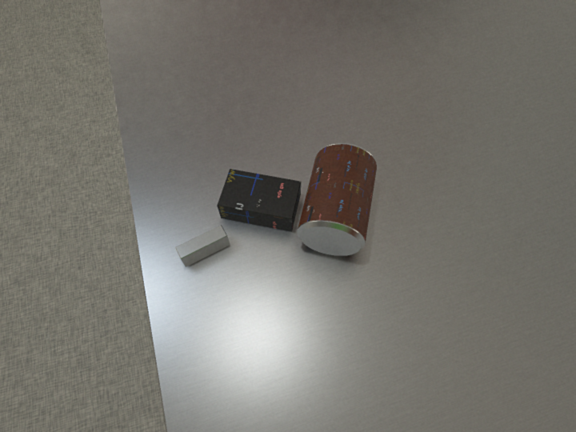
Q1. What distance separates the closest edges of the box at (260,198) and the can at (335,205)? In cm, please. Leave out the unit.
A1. 1.0

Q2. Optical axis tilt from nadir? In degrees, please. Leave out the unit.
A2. 29

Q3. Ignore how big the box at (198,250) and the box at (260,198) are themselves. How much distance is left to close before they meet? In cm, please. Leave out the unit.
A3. 2.0

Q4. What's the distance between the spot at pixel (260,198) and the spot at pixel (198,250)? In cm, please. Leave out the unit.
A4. 9.2

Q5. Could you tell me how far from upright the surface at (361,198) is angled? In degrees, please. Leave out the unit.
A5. 51

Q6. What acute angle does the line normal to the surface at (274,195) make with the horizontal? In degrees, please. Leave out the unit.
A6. 90

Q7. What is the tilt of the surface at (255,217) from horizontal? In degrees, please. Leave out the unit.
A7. 90

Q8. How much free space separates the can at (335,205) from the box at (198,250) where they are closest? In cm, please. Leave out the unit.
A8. 7.8

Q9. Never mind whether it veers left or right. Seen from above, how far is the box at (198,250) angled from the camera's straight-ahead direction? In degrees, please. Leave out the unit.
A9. 60

